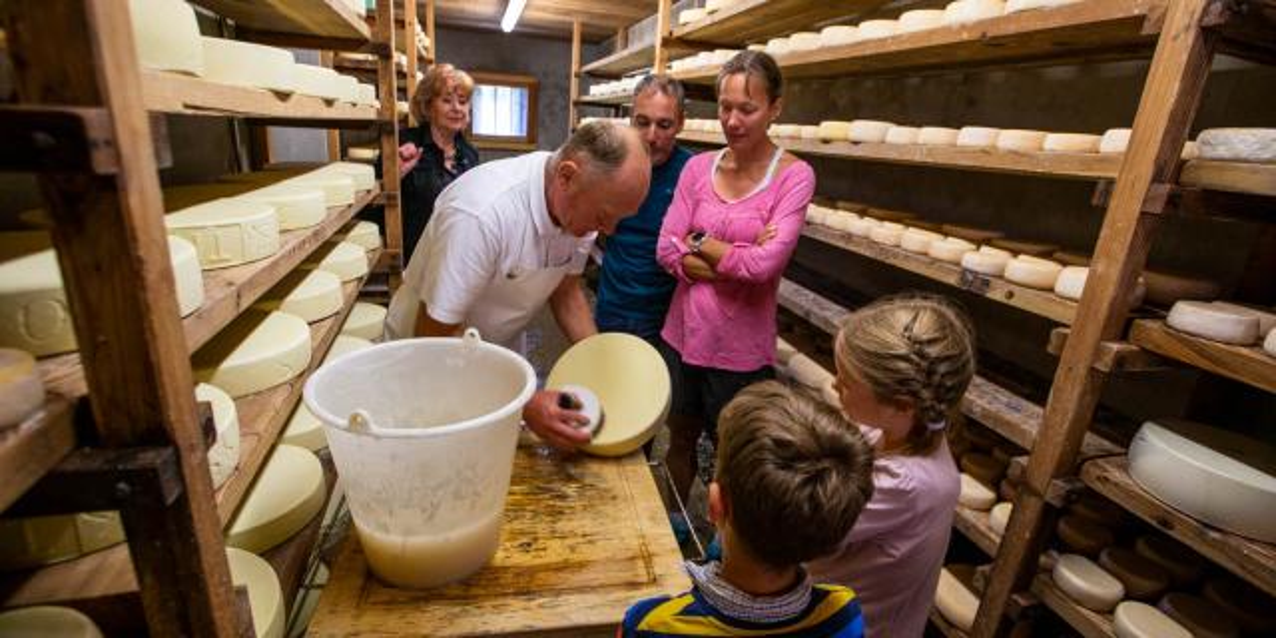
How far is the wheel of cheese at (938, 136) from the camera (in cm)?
200.2
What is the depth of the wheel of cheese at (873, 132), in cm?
227.9
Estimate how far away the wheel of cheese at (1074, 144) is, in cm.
164.5
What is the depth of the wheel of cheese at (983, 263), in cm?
182.1
